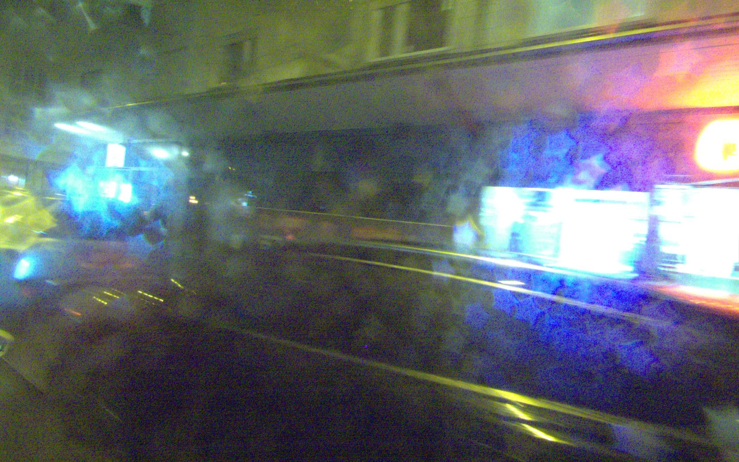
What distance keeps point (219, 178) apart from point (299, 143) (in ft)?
9.96

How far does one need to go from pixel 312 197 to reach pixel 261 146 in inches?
153

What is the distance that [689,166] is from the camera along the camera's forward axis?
5184 millimetres

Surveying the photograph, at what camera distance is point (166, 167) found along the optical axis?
1202cm

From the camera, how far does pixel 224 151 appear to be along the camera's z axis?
1046 centimetres

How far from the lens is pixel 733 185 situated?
17.3ft

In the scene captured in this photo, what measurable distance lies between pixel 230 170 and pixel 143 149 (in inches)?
171

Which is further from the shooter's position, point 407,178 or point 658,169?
point 407,178

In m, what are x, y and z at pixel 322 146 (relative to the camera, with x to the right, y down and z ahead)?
(-1.10, -2.08, 8.64)

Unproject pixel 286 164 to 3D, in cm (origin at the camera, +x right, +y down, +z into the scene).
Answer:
(-204, -178, 916)

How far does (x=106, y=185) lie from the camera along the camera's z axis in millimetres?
14477

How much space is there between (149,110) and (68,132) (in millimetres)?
6695

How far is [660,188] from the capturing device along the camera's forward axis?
17.9ft

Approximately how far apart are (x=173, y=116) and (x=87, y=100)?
5328 millimetres

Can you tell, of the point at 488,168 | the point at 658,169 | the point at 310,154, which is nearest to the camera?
the point at 658,169

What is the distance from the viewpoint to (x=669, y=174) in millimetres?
5298

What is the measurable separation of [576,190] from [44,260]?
22.7 ft

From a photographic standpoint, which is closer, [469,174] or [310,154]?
[469,174]

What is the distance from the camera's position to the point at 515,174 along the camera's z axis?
20.9 ft

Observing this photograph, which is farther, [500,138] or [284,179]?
[284,179]

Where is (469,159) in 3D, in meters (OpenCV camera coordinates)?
(1.73, -1.38, 6.72)

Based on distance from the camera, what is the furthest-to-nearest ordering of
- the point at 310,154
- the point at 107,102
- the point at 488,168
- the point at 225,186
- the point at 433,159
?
the point at 107,102 > the point at 225,186 > the point at 310,154 > the point at 433,159 > the point at 488,168

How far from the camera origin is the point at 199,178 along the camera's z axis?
11.2 meters
